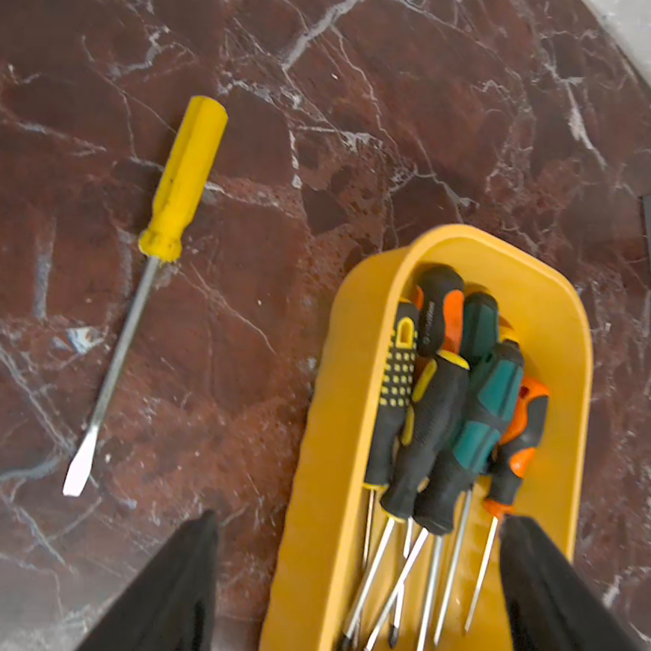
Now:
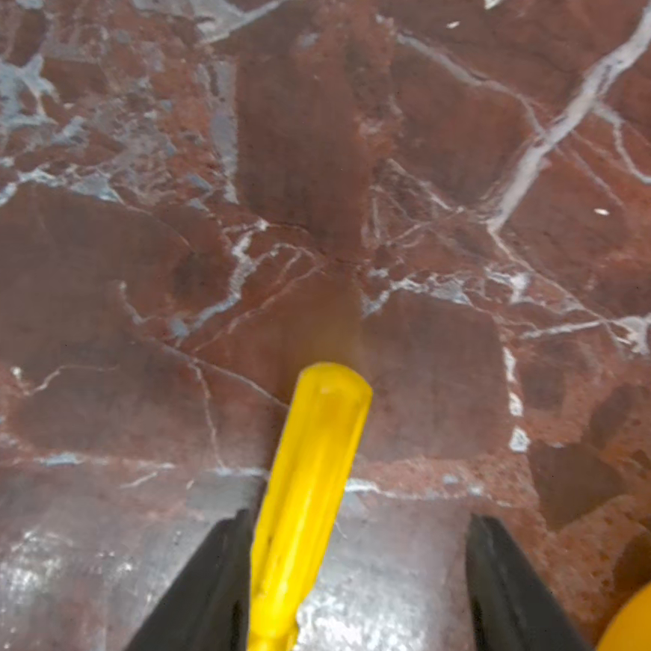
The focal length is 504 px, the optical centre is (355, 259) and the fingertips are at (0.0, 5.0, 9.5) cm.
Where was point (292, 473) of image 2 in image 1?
[188, 140]
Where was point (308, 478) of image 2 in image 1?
[197, 145]
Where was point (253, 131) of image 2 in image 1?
out of view
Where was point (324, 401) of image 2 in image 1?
[204, 109]
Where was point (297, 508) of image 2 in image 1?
[189, 160]
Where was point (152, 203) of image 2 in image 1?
out of view
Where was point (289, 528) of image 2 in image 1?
[184, 169]
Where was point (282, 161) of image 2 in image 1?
[179, 0]
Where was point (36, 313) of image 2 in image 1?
[28, 37]
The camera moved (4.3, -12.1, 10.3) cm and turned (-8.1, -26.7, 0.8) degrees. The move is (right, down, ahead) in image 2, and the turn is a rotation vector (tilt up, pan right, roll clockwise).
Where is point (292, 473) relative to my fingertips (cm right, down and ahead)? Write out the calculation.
Match in image 1: (188, 140)
Lens distortion: small
Corrected for the turn = (188, 140) rotated by (8.1, 26.7, -0.8) degrees = (425, 68)
Parallax in y = 68 - 473 = -405 px
Pixels from centre = 68 - 259 = -191 px
Depth = (focal length × move down - pixels from centre × move ahead) / parallax = (504 × (-12.1) - (-191) × 10.3) / (-405) = (-6098.4 - (-1967.3)) / (-405) = -4131.1 / (-405) = 10.2 cm
Right of the camera ≈ -1.3 cm
Down from the camera ≈ 4.0 cm
From the fingertips = (right, down, depth) - fingertips = (-1.3, 4.0, 10.2) - (0.0, 5.0, 9.5) = (-1.3, -1.0, 0.7) cm
Would closing now pinch that exact spot? maybe
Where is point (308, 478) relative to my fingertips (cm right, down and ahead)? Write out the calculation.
Match in image 1: (197, 145)
Lens distortion: small
Corrected for the turn = (197, 145) rotated by (8.1, 26.7, -0.8) degrees = (434, 72)
Parallax in y = 72 - 478 = -406 px
Pixels from centre = 72 - 259 = -187 px
Depth = (focal length × move down - pixels from centre × move ahead) / parallax = (504 × (-12.1) - (-187) × 10.3) / (-406) = (-6098.4 - (-1926.1)) / (-406) = -4172.3 / (-406) = 10.3 cm
Right of the camera ≈ -1.0 cm
Down from the camera ≈ 4.2 cm
From the fingertips = (right, down, depth) - fingertips = (-1.0, 4.2, 10.3) - (0.0, 5.0, 9.5) = (-1.0, -0.8, 0.8) cm
Would closing now pinch that exact spot? maybe
